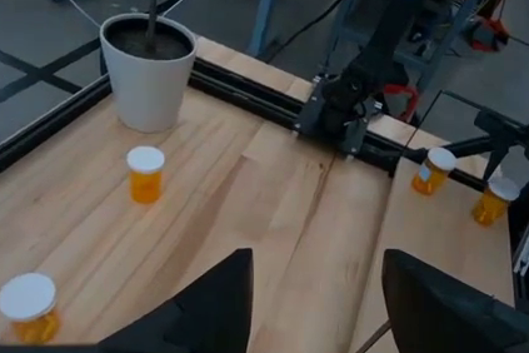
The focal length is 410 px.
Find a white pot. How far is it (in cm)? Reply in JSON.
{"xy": [149, 81], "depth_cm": 56.8}
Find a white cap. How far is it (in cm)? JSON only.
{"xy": [26, 297], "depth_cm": 36.2}
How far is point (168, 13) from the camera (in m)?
2.744
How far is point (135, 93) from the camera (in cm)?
58.5
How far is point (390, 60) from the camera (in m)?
0.609
